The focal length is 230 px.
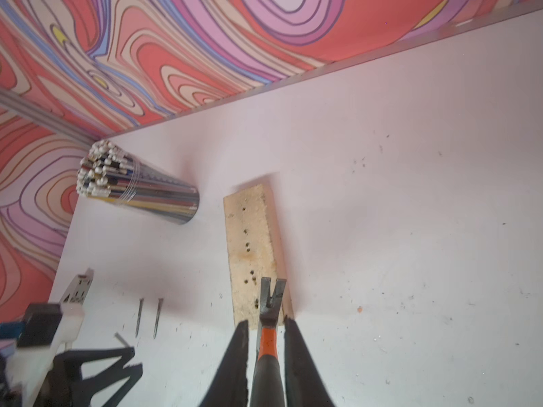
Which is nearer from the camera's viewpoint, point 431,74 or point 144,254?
point 431,74

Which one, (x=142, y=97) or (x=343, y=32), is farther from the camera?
(x=142, y=97)

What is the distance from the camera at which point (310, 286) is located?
13.47 inches

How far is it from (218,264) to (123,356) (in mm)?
180

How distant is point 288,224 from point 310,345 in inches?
6.58

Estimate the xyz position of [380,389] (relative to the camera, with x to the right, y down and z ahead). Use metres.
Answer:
(0.131, 0.210, 0.276)

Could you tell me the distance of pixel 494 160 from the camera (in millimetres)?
291

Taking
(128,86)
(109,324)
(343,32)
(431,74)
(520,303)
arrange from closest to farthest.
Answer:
1. (520,303)
2. (431,74)
3. (343,32)
4. (109,324)
5. (128,86)

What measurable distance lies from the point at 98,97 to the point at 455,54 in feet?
2.522

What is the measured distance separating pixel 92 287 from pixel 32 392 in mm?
374

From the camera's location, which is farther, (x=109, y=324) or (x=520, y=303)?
(x=109, y=324)

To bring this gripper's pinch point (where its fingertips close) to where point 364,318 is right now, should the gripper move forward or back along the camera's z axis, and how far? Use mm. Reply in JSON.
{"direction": "forward", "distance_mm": 207}

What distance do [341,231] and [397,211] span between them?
8.0cm

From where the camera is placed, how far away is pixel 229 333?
37.5 centimetres

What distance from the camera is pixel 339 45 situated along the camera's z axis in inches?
16.73

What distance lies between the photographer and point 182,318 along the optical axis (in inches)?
16.47

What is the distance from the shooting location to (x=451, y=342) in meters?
0.262

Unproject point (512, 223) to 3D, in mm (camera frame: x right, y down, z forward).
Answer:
(280, 22, 268)

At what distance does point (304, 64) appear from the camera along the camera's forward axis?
1.524 ft

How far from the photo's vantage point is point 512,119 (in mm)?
295

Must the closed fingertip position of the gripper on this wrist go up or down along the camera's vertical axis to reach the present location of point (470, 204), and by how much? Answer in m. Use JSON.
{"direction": "up", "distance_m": 0.050}

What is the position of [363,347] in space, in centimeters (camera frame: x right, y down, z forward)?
(11.8, 17.3, 29.4)

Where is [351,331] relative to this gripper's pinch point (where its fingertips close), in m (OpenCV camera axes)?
(0.107, 0.109, 0.209)

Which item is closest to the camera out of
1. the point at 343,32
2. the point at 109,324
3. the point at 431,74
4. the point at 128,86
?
the point at 431,74

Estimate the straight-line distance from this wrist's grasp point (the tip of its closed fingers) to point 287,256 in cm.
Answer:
27.7

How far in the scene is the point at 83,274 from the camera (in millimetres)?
573

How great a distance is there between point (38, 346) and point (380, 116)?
510 millimetres
